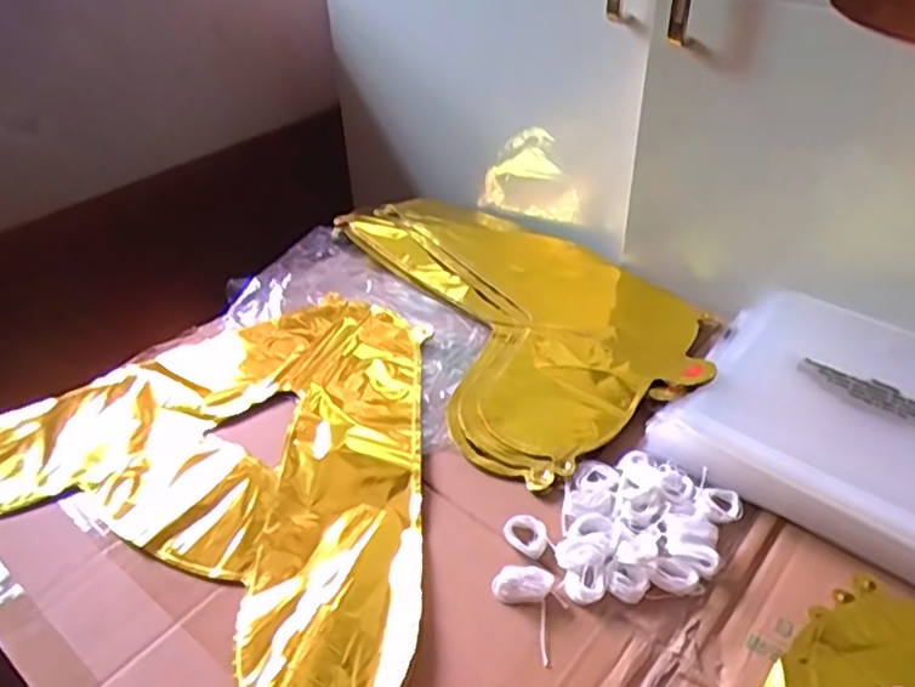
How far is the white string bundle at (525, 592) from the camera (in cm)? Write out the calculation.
Endpoints: (491, 582), (549, 664)
Actual size ≈ 6.0 cm
Size in pixels = √((549 - 491)² + (664 - 582)²) = 100 px
Focal length ≈ 750 px
Distance = focal length × actual size / size in pixels = 750 × 6.0 / 100 = 45.0 cm
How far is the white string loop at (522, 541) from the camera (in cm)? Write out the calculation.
Endpoints: (506, 521), (547, 548)
Actual size ≈ 3.2 cm
Size in pixels = √((547 - 506)² + (548 - 521)²) = 49 px
Distance = focal length × actual size / size in pixels = 750 × 3.2 / 49 = 49.0 cm
